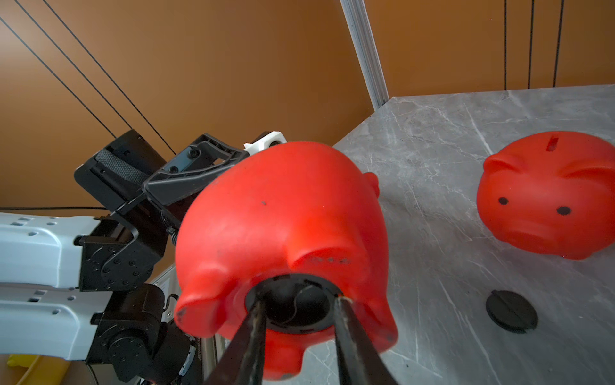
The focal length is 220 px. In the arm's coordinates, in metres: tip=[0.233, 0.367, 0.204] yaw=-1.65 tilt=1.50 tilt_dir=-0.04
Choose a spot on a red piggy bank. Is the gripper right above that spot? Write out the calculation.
Red piggy bank: at (545, 199)
Going straight down, the gripper lands at: (302, 311)
Offset right in the picture ~ 0.178 m
Offset up in the picture ~ 0.096 m
Picture right, in the arm's axes = (cos(yaw), sin(yaw)) = (cos(-1.65), sin(-1.65)) = (-0.079, -0.997)
Picture up, in the arm's axes = (-sin(yaw), cos(yaw)) = (0.997, -0.079)
Move = offset right * picture right + offset up * picture up = 0.178 * (-0.079, -0.997) + 0.096 * (0.997, -0.079) = (0.082, -0.185) m
Target = tip + move = (0.233, 0.367) + (0.082, -0.185) = (0.315, 0.182) m
Length of the move = sqrt(0.082**2 + (-0.185)**2) = 0.202 m
Lined up (within 0.02 m)? 0.202 >= 0.02, so no
